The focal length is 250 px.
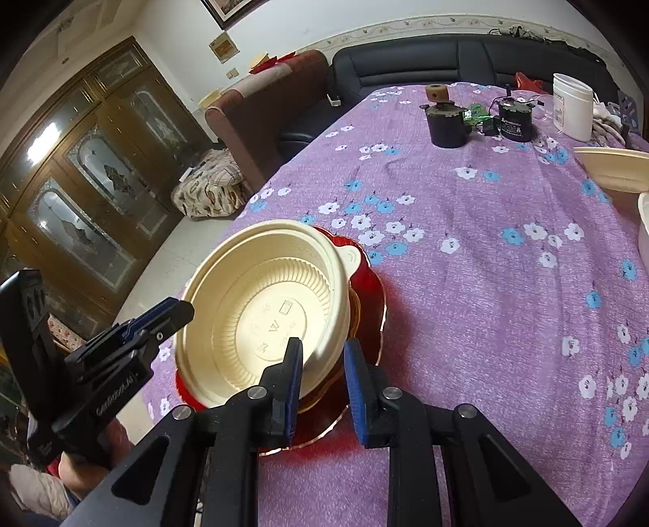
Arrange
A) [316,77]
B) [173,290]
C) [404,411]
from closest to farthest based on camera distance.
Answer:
[404,411] < [316,77] < [173,290]

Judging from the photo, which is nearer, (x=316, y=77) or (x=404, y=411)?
(x=404, y=411)

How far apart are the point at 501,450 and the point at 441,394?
0.383 feet

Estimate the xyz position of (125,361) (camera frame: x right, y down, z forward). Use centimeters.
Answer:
(-11.3, 4.8, 10.6)

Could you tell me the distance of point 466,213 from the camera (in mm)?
224

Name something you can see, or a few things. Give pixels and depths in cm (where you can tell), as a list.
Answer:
- dark jar (445, 121): 26.3 cm
- black canister (515, 118)
- white tub (574, 108)
- cream bowl (264, 307): 20.3 cm

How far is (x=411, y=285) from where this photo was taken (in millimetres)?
210

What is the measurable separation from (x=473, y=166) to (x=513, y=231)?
0.382 feet

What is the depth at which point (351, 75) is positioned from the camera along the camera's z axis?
1141 millimetres

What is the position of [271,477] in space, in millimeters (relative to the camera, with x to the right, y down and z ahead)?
(-41, 165, 156)

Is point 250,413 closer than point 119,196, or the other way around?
point 250,413

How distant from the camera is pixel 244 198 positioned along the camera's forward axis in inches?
61.51

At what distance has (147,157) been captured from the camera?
2180 millimetres

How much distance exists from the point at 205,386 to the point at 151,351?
4.9 cm

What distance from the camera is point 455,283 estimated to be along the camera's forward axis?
0.19m

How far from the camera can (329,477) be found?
143 millimetres

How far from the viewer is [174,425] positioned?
2.27 inches

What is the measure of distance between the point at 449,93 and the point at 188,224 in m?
2.79
